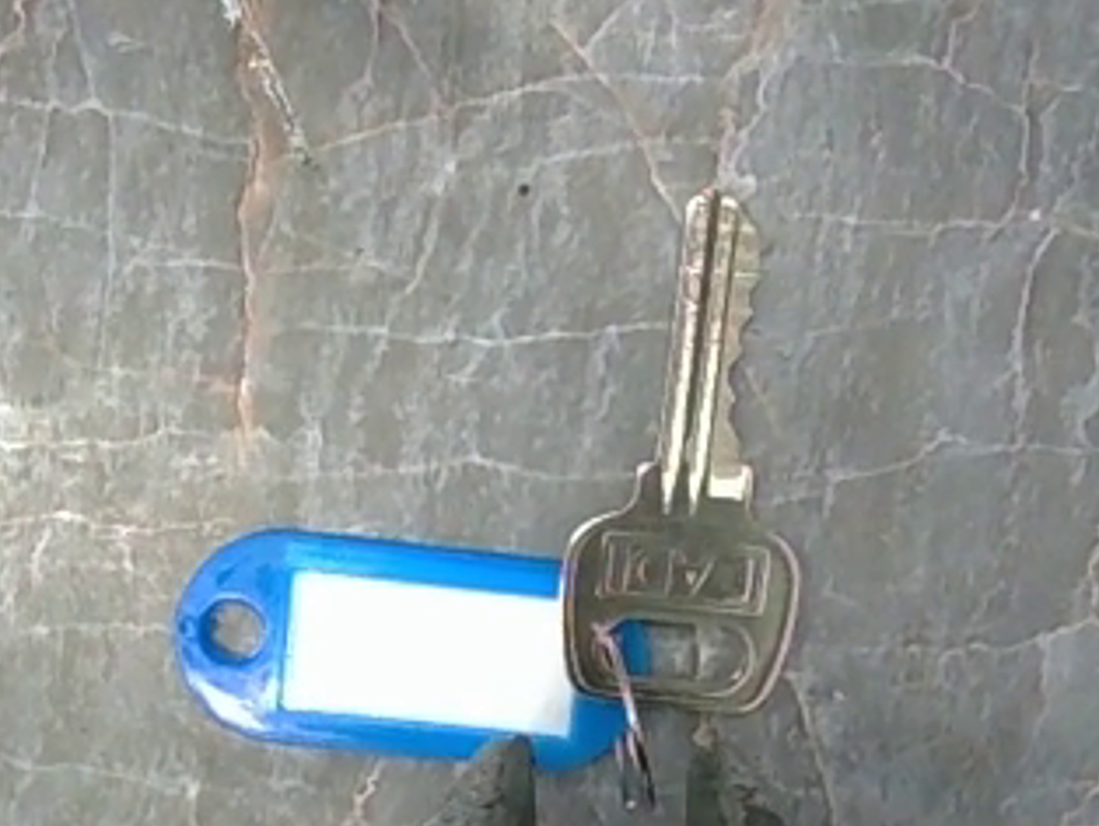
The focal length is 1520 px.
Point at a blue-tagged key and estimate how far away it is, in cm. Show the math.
Position in the image: (365, 642)
Edges: (175, 624), (565, 666)
Apparent size = sqrt((565 - 175)^2 + (666 - 624)^2) = 392 px
Real size: about 4.1 cm
Distance = focal length * real size / apparent size = 1520 * 4.1 / 392 = 15.9 cm
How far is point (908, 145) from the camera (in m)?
0.153
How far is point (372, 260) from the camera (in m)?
0.153
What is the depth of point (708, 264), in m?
0.154
